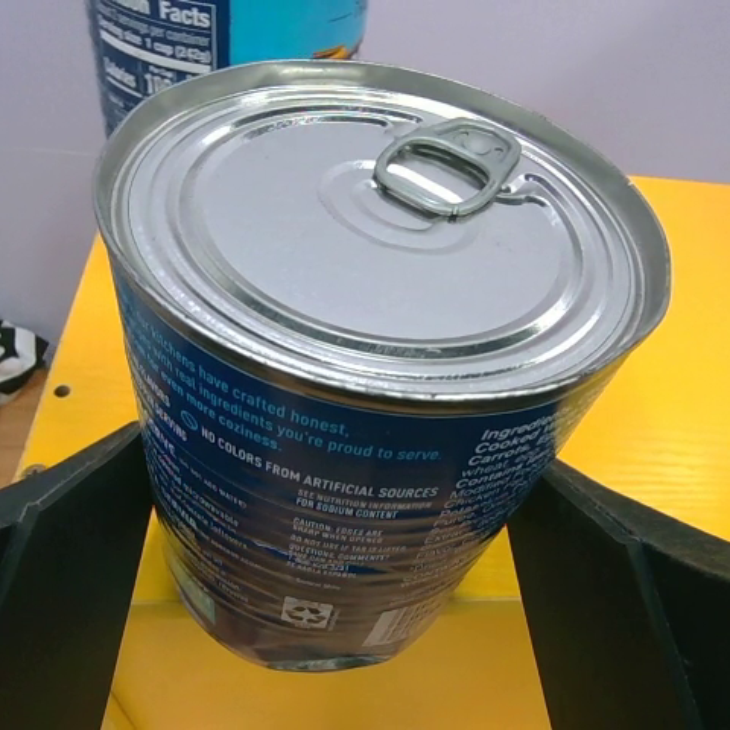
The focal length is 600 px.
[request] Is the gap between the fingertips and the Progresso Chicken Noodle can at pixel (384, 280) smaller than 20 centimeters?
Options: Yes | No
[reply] Yes
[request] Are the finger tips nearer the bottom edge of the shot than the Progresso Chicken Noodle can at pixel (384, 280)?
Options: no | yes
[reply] yes
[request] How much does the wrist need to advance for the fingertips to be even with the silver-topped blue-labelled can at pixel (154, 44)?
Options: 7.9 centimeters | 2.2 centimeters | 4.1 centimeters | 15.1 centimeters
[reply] 7.9 centimeters
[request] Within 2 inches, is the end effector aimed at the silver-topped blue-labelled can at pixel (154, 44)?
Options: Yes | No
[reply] No
